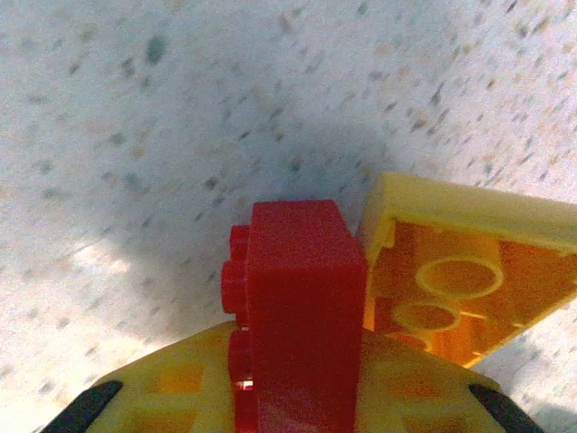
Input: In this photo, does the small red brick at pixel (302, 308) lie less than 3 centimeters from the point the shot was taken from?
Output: No.
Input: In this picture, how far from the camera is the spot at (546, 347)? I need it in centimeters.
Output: About 13.0 centimeters.
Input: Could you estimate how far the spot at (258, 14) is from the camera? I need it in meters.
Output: I'd estimate 0.071 meters.
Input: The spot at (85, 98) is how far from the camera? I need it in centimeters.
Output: It's 7.0 centimeters away.
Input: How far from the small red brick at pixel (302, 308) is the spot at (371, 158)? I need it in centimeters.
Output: It's about 4.9 centimeters.
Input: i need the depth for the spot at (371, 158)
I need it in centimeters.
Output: It's 8.7 centimeters away.
